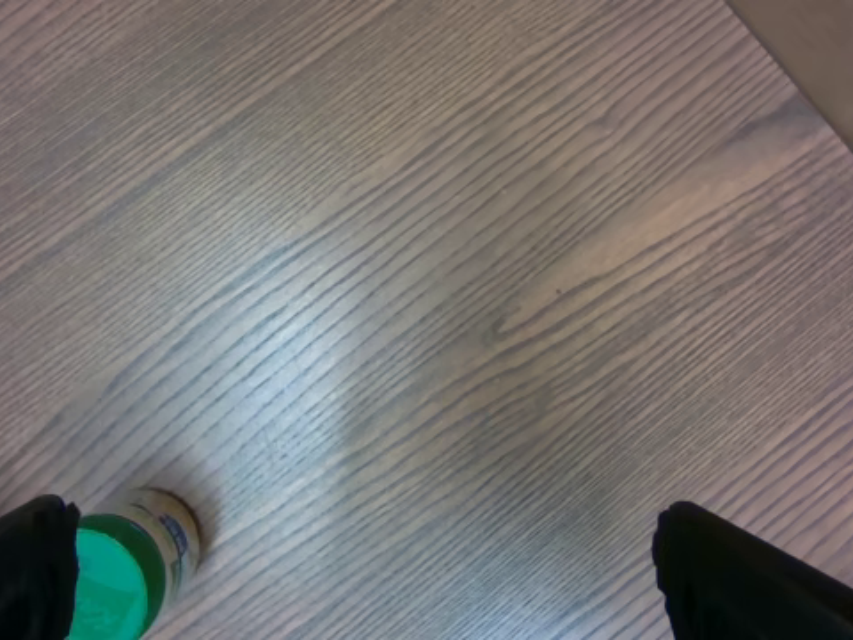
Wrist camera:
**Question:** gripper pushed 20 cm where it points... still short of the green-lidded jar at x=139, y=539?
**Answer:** nope

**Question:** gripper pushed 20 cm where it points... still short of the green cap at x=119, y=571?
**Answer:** nope

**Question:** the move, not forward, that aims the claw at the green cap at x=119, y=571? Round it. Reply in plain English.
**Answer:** The lateral and vertical move bringing the gripper in line with the green cap at x=119, y=571 is 12 cm to the left and 14 cm down.

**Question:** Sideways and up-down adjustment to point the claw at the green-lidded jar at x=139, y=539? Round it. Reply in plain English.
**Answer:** For the TCP to aim directly at the green-lidded jar at x=139, y=539, the required in-plane correction is 12 cm to the left and 14 cm down.

